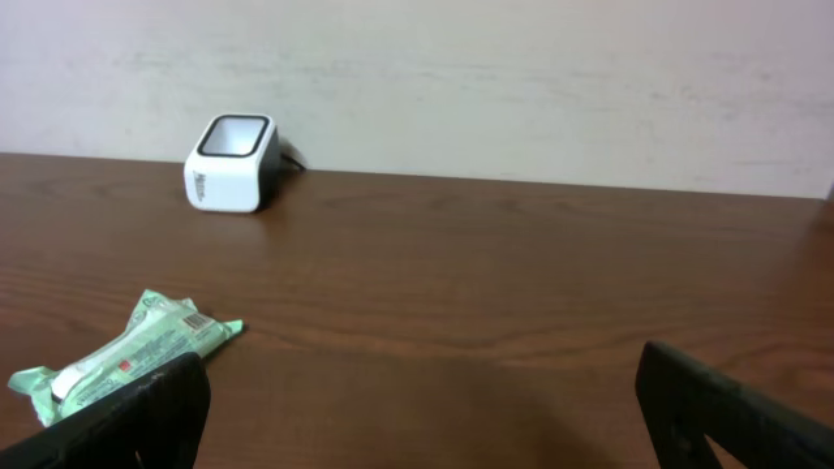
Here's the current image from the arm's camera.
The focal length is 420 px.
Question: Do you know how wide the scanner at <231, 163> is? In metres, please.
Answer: approx. 0.112 m

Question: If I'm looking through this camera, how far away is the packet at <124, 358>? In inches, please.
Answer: approx. 10.6 in

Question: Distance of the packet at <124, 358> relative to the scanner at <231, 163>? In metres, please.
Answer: approx. 0.260 m

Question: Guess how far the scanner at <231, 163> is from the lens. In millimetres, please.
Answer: approx. 474 mm

